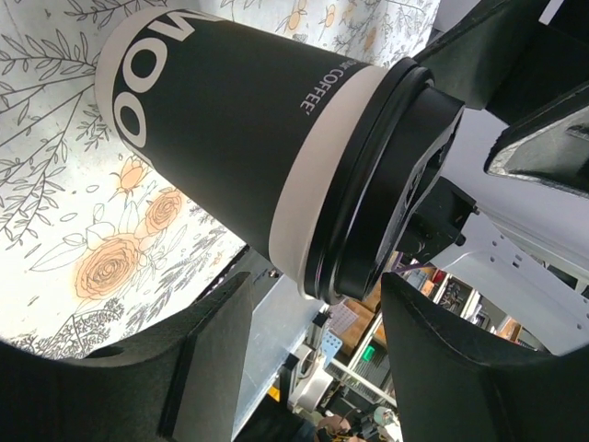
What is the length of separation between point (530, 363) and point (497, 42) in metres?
0.190

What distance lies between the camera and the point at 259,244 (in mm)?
130

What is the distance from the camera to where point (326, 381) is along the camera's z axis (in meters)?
1.062

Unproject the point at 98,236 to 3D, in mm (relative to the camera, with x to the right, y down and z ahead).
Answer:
(-95, 7, 199)

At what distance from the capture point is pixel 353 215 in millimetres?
105

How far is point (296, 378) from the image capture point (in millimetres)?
927

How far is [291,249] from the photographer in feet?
0.385

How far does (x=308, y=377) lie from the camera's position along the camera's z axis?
3.379ft

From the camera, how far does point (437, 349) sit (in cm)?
7.5

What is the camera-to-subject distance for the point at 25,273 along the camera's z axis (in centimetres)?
17.5

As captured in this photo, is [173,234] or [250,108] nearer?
[250,108]

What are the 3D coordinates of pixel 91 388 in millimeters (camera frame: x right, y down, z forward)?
(-24, 20, 49)

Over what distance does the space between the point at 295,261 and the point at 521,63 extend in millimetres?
174

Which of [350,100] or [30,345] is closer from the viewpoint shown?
[350,100]

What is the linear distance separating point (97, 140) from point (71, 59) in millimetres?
35

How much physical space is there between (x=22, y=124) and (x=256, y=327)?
0.403 m

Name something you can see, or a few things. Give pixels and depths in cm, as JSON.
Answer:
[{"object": "lid", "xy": [383, 193], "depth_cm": 10.4}]

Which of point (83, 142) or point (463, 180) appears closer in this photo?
point (83, 142)
